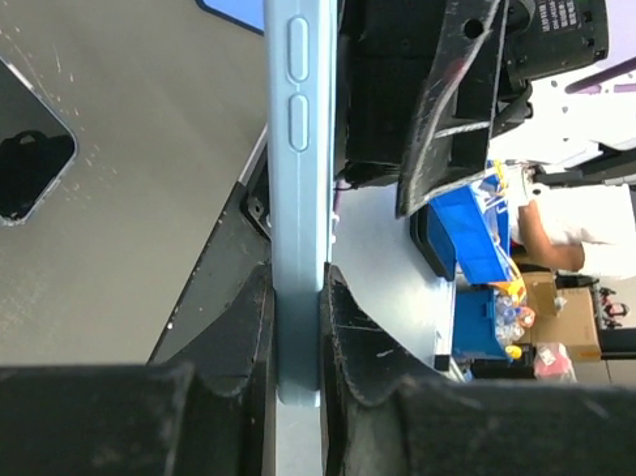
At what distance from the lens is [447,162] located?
222 mm

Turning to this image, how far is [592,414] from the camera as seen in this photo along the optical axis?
0.033m

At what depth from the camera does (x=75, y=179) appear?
309 mm

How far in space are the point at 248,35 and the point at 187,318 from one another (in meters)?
0.293

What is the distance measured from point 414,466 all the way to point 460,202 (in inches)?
35.19

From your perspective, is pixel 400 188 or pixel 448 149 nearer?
pixel 400 188

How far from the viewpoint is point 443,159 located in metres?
0.211

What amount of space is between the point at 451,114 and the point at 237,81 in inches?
12.26

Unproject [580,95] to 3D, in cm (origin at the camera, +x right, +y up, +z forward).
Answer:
(20.7, 11.3, 40.3)

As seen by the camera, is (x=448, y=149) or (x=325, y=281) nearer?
(x=325, y=281)

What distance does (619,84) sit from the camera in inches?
16.58

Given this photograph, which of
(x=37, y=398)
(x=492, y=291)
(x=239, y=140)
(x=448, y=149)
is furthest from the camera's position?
(x=492, y=291)

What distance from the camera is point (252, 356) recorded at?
8.3 centimetres

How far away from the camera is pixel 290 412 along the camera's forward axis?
472 mm

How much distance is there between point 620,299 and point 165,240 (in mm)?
5939

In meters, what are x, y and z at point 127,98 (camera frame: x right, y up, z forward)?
(-0.136, 0.100, 0.354)

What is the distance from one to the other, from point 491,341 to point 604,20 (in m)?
2.780

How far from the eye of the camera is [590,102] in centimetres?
40.7

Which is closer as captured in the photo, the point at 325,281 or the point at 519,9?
the point at 325,281

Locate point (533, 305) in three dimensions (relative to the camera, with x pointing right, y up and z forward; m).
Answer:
(1.666, -0.522, 4.038)

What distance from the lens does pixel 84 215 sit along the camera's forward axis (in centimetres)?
31.1

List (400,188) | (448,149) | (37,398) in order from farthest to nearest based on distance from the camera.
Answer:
(448,149) → (400,188) → (37,398)

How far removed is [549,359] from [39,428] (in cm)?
407.8
